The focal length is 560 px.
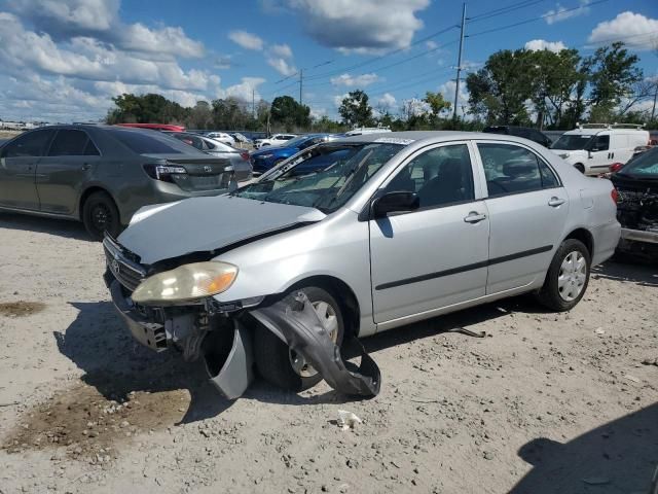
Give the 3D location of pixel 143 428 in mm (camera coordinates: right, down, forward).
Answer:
(-1059, 1035, 3184)

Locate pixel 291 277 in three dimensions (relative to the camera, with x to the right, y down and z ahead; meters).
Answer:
(-0.23, 0.18, 3.37)

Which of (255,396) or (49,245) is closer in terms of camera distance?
(255,396)

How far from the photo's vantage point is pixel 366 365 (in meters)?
3.61

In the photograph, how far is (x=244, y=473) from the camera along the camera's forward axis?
2.80 m

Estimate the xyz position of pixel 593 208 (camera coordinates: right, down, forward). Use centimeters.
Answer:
(250, -36, 527)

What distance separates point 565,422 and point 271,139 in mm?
40945

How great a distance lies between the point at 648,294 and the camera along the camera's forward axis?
235 inches

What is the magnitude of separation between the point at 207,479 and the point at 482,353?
7.86ft

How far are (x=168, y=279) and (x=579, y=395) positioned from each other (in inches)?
107

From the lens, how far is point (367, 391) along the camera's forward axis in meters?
3.46

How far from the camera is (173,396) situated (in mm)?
3547

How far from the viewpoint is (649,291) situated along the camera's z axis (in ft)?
20.0

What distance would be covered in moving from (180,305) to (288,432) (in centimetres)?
94

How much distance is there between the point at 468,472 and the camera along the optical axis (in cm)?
284

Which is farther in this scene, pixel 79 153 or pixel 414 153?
pixel 79 153

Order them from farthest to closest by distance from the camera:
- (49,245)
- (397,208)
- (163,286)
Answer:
(49,245)
(397,208)
(163,286)

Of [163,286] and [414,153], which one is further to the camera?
[414,153]

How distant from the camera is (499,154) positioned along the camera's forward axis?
4.77 metres

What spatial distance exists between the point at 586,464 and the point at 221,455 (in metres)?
1.92

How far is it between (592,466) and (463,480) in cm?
71

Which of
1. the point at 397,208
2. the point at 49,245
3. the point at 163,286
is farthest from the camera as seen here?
the point at 49,245

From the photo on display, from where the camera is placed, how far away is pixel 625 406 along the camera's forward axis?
3.56m
